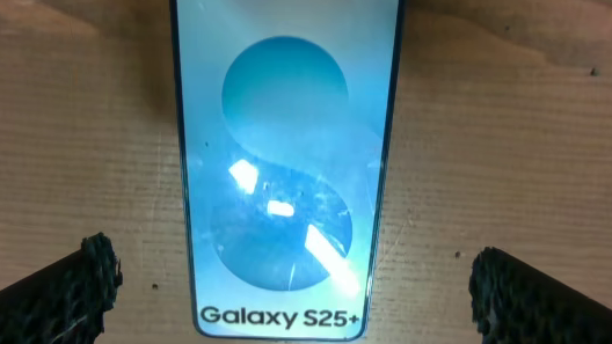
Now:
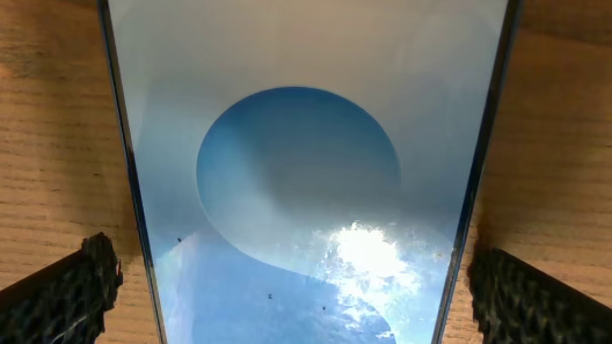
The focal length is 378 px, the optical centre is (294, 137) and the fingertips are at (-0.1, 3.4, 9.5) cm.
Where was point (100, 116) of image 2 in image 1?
[157, 62]
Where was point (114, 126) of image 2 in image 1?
[166, 69]
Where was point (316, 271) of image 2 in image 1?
[297, 165]
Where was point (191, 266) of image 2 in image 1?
[213, 164]
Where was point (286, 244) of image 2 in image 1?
[278, 146]
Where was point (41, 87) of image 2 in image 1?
[120, 43]
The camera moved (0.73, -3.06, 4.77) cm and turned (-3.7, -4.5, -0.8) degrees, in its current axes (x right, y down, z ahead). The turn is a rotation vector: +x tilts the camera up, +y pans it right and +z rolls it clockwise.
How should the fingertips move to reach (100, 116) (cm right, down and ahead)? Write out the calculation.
Match in image 1: (157, 62)
Lens distortion: small
Corrected for the turn = (157, 62) rotated by (3.7, 4.5, 0.8) degrees = (189, 37)
Shift in x = 189 − 100 = 89 px
Pixels from centre = 189 − 294 = -105 px
Depth = (focal length × move right − pixels from centre × move ahead) ÷ shift = (378 × 0.73 − (-105) × 4.77) ÷ 89 = (275.94 − (-500.85)) ÷ 89 = 776.79 ÷ 89 = 8.7 cm
Right of the camera = (x − centre x) × depth ÷ focal length = (100 − 294) × 8.7 ÷ 378 = -4.5 cm
Down from the camera = (y − centre y) × depth ÷ focal length = (116 − 137) × 8.7 ÷ 378 = -0.5 cm
From the fingertips = (right, down, depth) − fingertips = (-4.5, -0.5, 8.7) − (-0.1, 3.4, 9.5) = (-4.4, -3.9, -0.8) cm
Between the fingers? no
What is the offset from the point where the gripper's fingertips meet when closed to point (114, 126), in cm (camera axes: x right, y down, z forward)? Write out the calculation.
Match in image 1: (166, 69)
Lens distortion: small
Corrected for the turn = (166, 69) rotated by (3.7, 4.5, 0.8) degrees = (198, 44)
Shift in x = 198 − 114 = 84 px
Pixels from centre = 198 − 294 = -96 px
Depth = (focal length × move right − pixels from centre × move ahead) ÷ shift = (378 × 0.73 − (-96) × 4.77) ÷ 84 = (275.94 − (-457.92)) ÷ 84 = 733.86 ÷ 84 = 8.7 cm
Right of the camera = (x − centre x) × depth ÷ focal length = (114 − 294) × 8.7 ÷ 378 = -4.1 cm
Down from the camera = (y − centre y) × depth ÷ focal length = (126 − 137) × 8.7 ÷ 378 = -0.3 cm
From the fingertips = (right, down, depth) − fingertips = (-4.1, -0.3, 8.7) − (-0.1, 3.4, 9.5) = (-4.0, -3.7, -0.8) cm
Between the fingers? no
